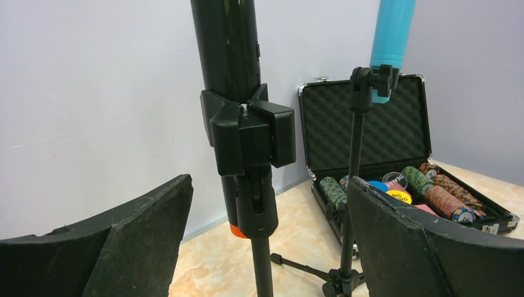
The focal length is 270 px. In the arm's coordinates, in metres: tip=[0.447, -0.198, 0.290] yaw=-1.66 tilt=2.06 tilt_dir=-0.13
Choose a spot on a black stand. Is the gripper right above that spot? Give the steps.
Black stand: at (248, 123)
Spot straight below the gripper: (266, 183)
Gap right in the picture ≈ -0.005 m
Gap up in the picture ≈ -0.014 m, ignoring height (the point only appears above the landing spot because of the viewpoint)
Picture right, in the arm's axes = (cos(yaw), sin(yaw)) = (cos(-1.66), sin(-1.66)) = (-0.089, -0.996)
Picture up, in the arm's axes = (-sin(yaw), cos(yaw)) = (0.996, -0.089)
Move = gap right × picture right + gap up × picture up = -0.005 × (-0.089, -0.996) + (-0.014) × (0.996, -0.089) = (-0.013, 0.006) m
Target = tip + move = (0.447, -0.198) + (-0.013, 0.006) = (0.434, -0.192) m
Length of the move = √((-0.013)² + 0.006²) = 0.014 m
Lined up (within 0.02 m)? 0.014 < 0.02, so yes
